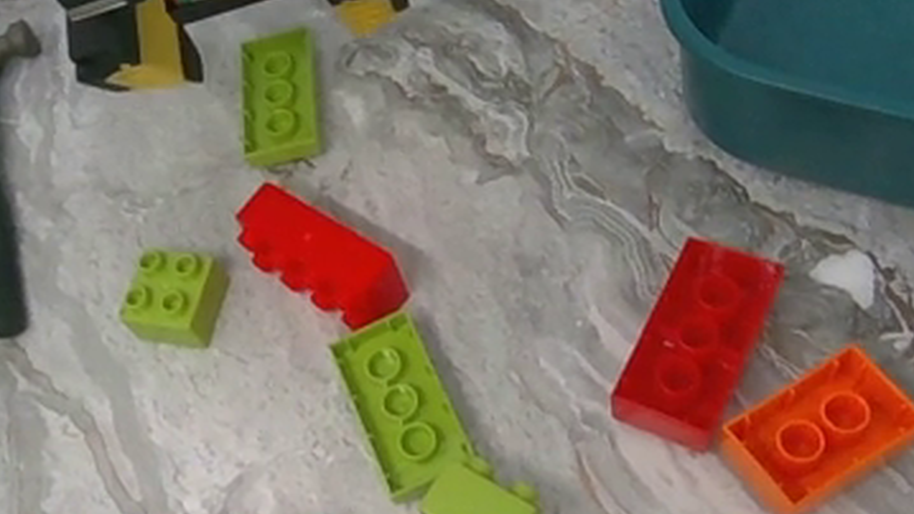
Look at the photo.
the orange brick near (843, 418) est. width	33 millimeters
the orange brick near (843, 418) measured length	51 millimeters
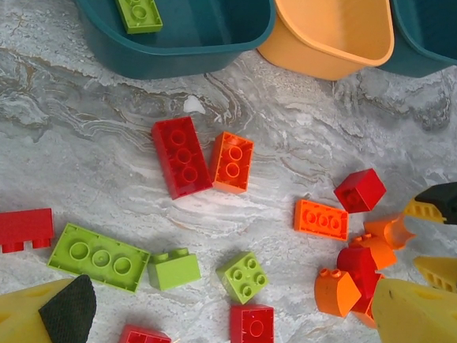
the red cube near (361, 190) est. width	49 millimeters
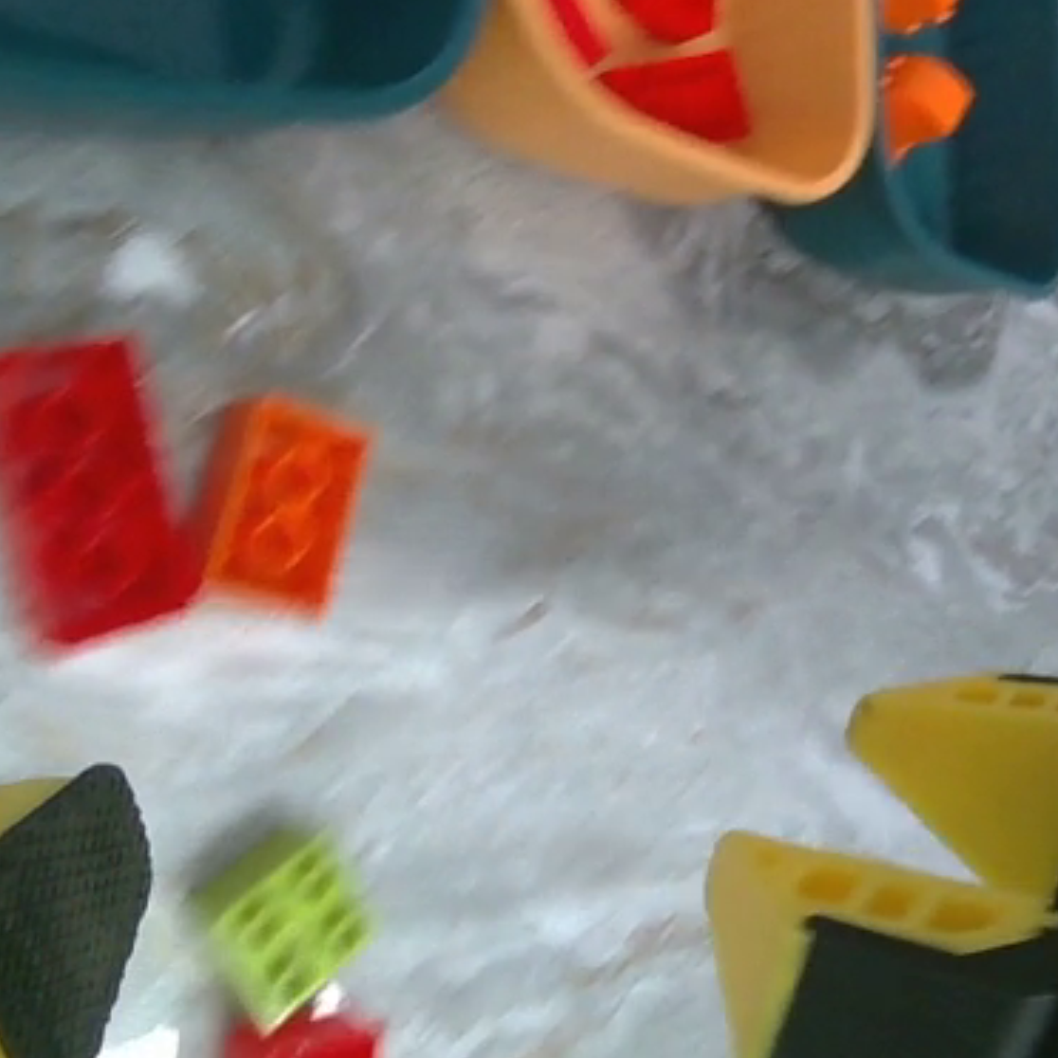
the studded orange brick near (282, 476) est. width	35 millimeters
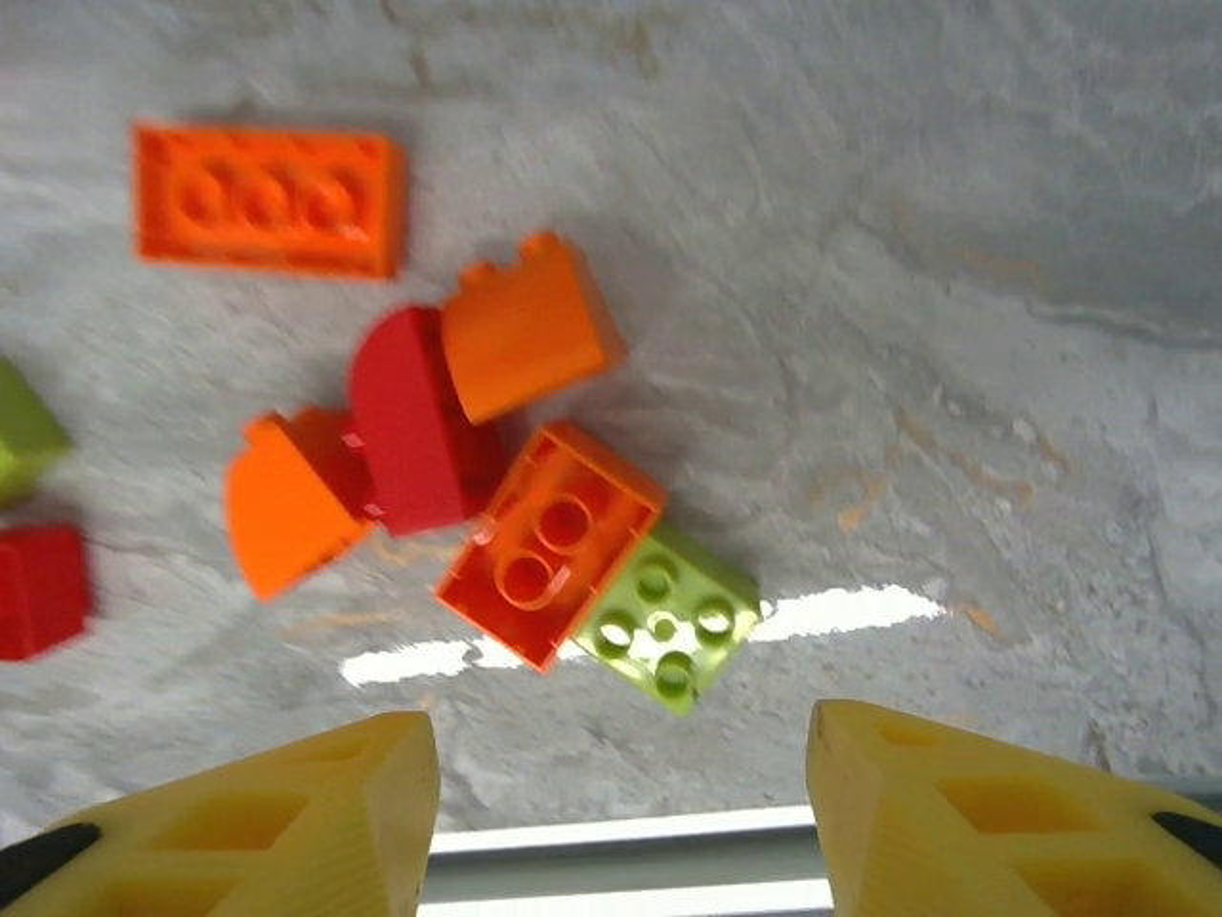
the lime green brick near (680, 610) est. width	30 millimeters
